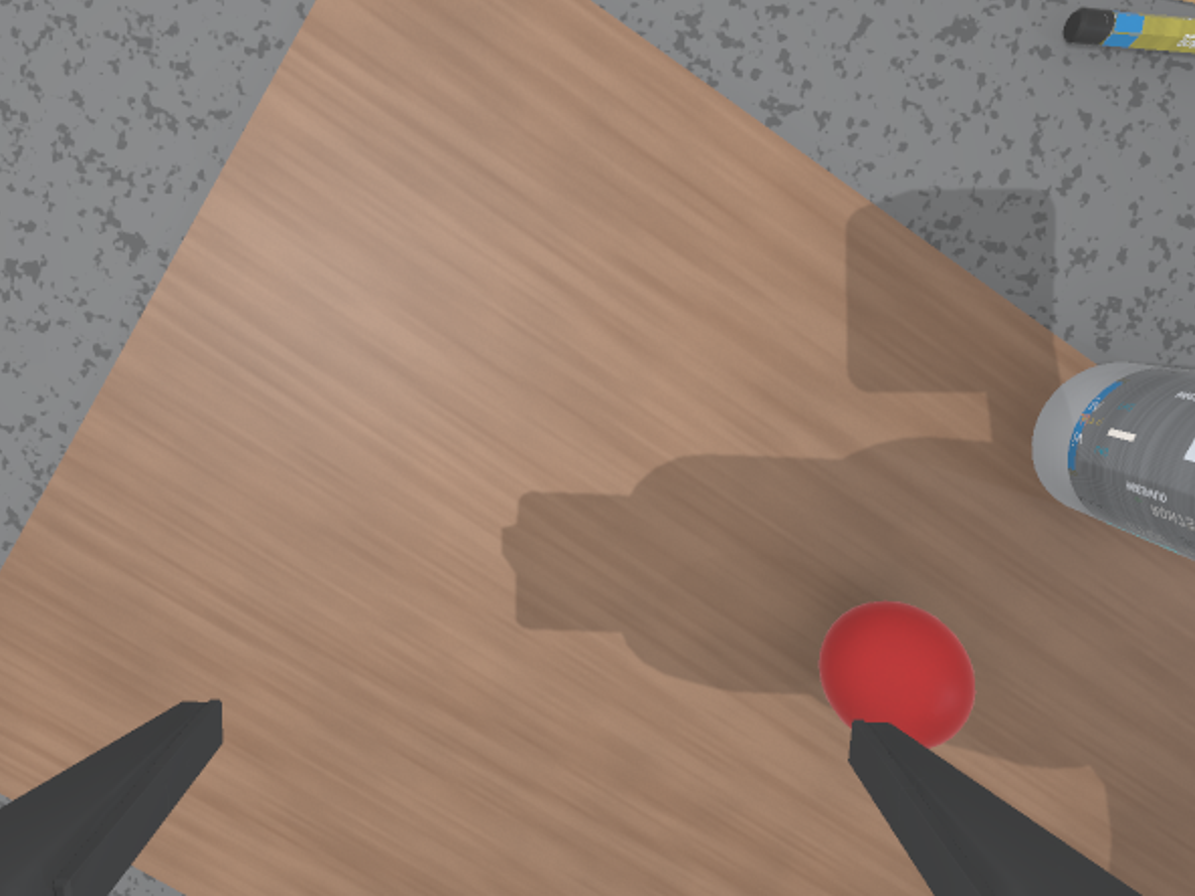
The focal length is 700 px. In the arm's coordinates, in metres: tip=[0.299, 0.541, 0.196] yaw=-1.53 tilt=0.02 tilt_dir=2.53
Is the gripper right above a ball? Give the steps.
Ball: pixel (897, 670)
Where the gripper would land: (550, 514)
Offset right in the picture ≈ 0.091 m
Offset up in the picture ≈ -0.027 m
Picture right, in the arm's axes = (cos(yaw), sin(yaw)) = (cos(-1.53), sin(-1.53)) = (0.041, -0.999)
Picture up, in the arm's axes = (-sin(yaw), cos(yaw)) = (0.999, 0.041)
Move = offset right × picture right + offset up × picture up = 0.091 × (0.041, -0.999) + (-0.027) × (0.999, 0.041) = (-0.023, -0.092) m
New position = tip + move = (0.299, 0.541) + (-0.023, -0.092) = (0.276, 0.449) m
Distance to move = √((-0.023)² + (-0.092)²) = 0.095 m
Lined up (within 0.02 m)? 0.095 ≥ 0.02, so no
